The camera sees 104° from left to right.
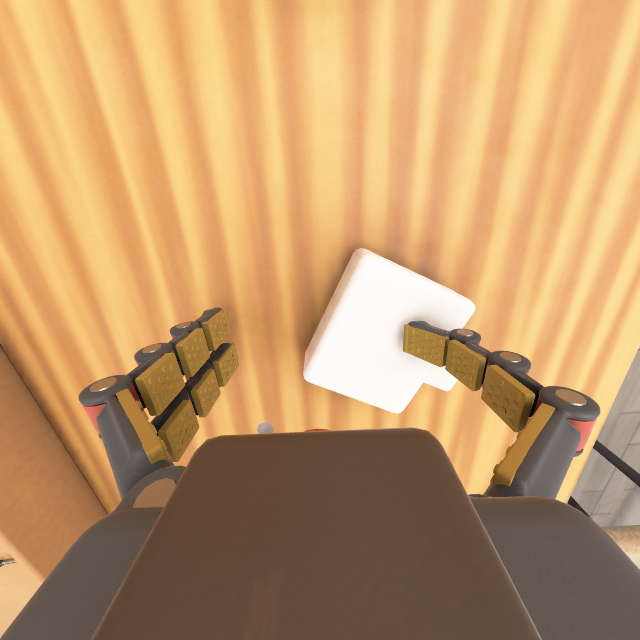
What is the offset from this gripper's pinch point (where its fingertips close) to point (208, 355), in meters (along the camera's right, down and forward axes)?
(-0.067, 0.012, -0.030)

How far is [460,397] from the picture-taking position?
22.2 cm

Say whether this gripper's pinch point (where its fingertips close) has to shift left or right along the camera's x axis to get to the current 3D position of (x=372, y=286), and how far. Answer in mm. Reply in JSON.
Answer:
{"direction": "right", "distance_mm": 25}

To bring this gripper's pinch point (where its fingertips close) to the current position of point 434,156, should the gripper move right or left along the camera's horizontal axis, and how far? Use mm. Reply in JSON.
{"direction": "right", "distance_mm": 65}

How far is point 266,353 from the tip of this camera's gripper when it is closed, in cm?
6.3

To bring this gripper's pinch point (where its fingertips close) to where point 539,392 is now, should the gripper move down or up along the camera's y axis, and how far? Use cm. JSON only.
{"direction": "down", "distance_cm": 1.8}

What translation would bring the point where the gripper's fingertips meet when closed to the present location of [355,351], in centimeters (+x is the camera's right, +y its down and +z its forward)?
(1.8, 1.2, -0.8)

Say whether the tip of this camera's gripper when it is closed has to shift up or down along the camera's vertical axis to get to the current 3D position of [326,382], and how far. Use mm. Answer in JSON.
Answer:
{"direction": "down", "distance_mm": 34}

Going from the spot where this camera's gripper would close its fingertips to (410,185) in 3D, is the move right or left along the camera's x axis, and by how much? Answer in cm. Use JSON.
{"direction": "right", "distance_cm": 5.2}

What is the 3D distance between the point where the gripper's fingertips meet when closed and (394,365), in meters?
0.049

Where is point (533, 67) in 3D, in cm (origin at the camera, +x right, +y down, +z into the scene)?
(11.7, -13.9, 13.7)

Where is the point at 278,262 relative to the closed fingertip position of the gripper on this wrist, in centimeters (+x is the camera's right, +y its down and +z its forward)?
(-3.5, -4.9, 0.8)

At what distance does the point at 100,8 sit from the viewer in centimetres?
12.7

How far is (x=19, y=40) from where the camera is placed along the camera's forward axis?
13.2 centimetres

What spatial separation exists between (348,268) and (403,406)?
0.105 m

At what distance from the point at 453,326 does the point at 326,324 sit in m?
0.079

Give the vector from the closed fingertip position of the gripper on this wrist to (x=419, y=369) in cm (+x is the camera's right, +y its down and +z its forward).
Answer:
(6.1, 2.5, -0.3)

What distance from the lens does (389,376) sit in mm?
168

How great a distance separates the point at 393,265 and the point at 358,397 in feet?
0.304

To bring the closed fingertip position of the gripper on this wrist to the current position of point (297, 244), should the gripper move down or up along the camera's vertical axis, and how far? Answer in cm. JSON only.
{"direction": "up", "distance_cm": 6.0}
